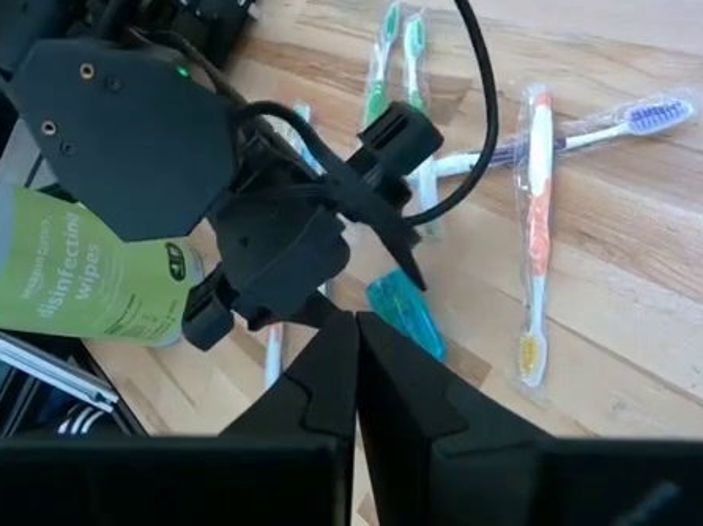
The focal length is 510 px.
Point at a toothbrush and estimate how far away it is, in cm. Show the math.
Location: (543, 126)
Edge pixels: (531, 386), (542, 87)
Span in pixels = √((542 − 531)² + (386 − 87)²) = 299 px
Actual span ≈ 19.0 cm
Distance from the camera = focal length × actual span / span in pixels = 510 × 19.0 / 299 = 32.4 cm
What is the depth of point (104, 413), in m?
0.53
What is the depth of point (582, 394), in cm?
28.7
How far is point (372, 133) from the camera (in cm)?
27.8
